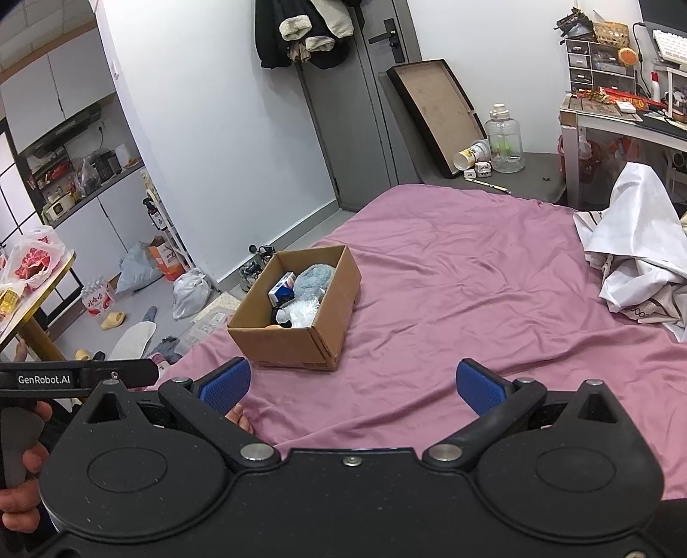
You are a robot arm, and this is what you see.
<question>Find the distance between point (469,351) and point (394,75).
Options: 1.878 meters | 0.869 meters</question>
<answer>0.869 meters</answer>
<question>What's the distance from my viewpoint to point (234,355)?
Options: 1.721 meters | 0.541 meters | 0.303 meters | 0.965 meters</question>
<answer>0.541 meters</answer>
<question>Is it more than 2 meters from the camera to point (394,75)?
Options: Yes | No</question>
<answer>No</answer>
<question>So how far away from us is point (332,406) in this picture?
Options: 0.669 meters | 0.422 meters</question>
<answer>0.422 meters</answer>
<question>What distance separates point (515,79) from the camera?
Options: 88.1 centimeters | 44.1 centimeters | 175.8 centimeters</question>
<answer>88.1 centimeters</answer>
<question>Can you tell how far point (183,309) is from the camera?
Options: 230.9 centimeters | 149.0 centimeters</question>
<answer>149.0 centimeters</answer>
